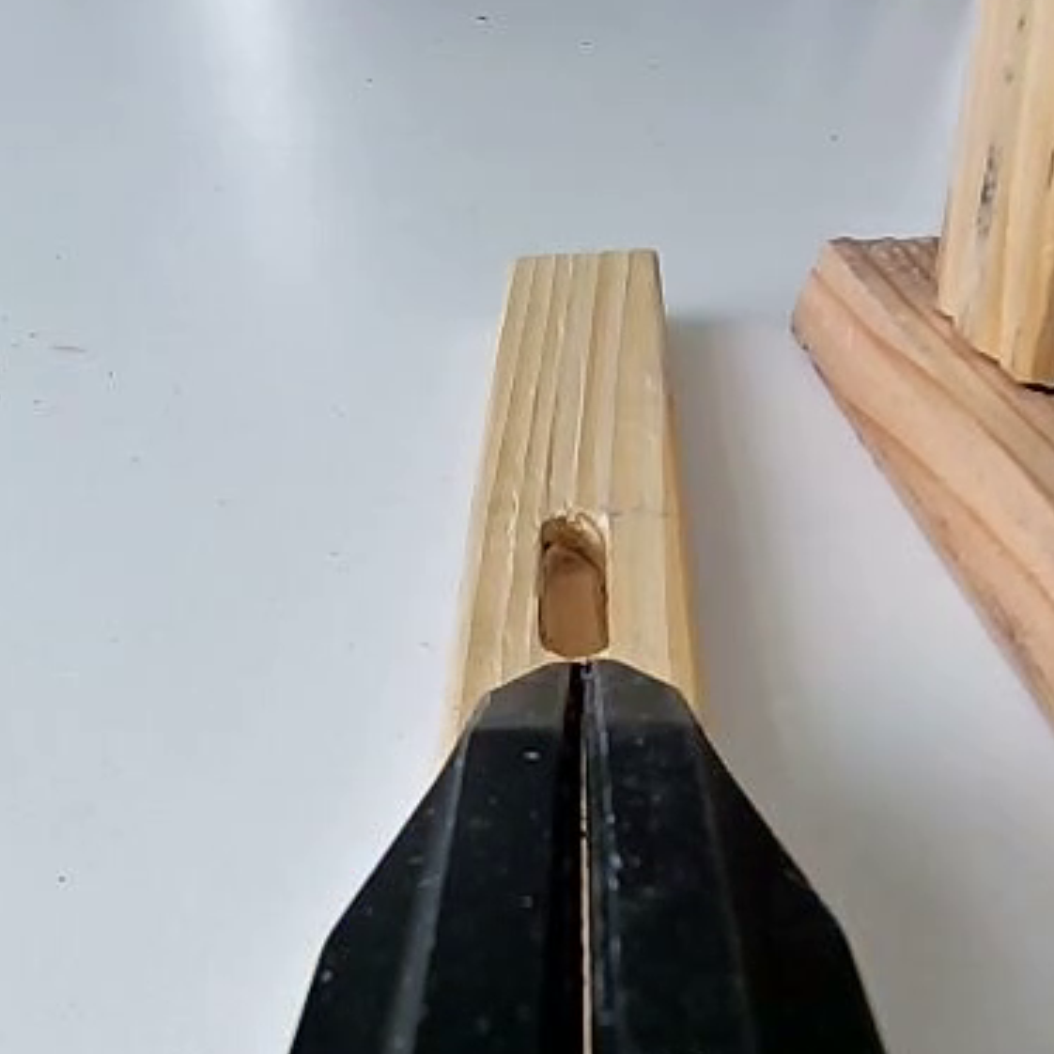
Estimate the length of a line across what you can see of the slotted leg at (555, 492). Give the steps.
Real size ≈ 3.3 cm
Endpoints: (476, 500), (678, 482)
Apparent size = √((678 - 476)² + (500 - 482)²) = 203 px
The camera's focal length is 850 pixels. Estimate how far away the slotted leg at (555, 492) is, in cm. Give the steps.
Distance = focal length · real size / apparent size = 850 · 3.3 / 203 = 13.8 cm
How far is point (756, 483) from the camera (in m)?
0.18
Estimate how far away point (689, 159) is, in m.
0.29
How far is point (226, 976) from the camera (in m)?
0.10
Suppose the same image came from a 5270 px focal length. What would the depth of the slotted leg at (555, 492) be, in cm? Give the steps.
Distance = focal length · real size / apparent size = 5270 · 3.3 / 203 = 85.7 cm
